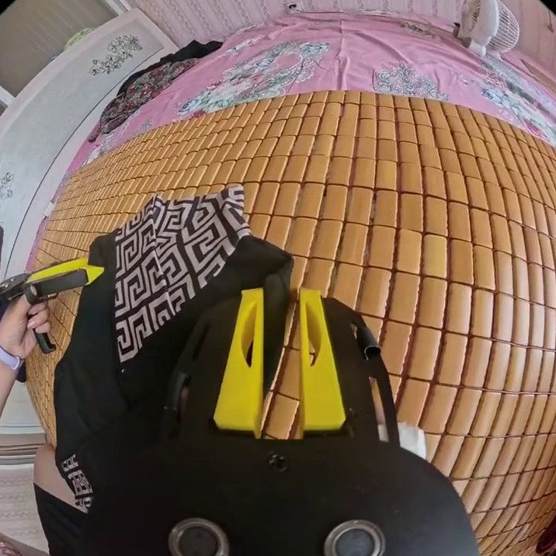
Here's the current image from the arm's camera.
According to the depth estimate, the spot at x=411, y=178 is 18.8cm from the camera.
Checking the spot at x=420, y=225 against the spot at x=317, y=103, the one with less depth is the spot at x=420, y=225.
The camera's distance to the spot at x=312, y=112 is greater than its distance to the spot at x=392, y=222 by 8.1cm.
